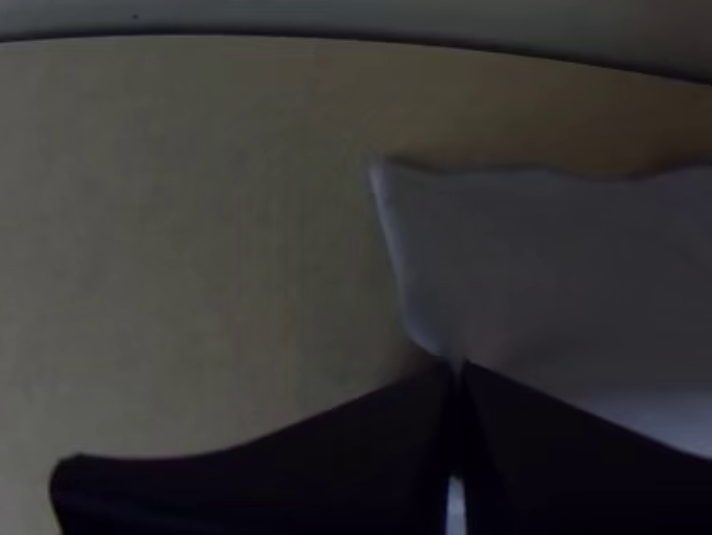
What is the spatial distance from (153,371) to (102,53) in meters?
0.151

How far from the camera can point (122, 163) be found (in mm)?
226

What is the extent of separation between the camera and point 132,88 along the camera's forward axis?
238 millimetres

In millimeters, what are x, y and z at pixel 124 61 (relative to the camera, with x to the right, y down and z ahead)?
(-110, -91, 243)

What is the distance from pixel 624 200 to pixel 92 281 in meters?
0.212

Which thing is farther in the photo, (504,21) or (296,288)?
(504,21)

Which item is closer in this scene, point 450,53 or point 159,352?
point 159,352

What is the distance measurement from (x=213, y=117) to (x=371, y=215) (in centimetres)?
7.9

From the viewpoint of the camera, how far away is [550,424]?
67 millimetres

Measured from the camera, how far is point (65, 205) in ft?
0.724

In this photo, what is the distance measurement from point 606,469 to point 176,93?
0.229 metres

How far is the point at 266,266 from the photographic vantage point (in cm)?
21.1

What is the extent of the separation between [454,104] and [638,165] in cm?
8.4

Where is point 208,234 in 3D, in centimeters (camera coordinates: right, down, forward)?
(-5.5, -1.2, 21.5)

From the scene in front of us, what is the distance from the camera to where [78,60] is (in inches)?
9.65

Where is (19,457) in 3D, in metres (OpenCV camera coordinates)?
(-0.132, 0.074, 0.189)

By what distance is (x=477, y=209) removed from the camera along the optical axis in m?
0.215

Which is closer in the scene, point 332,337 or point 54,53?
point 332,337

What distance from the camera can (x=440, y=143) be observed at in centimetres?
22.6

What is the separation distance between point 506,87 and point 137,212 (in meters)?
0.160

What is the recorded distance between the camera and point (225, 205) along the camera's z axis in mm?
218
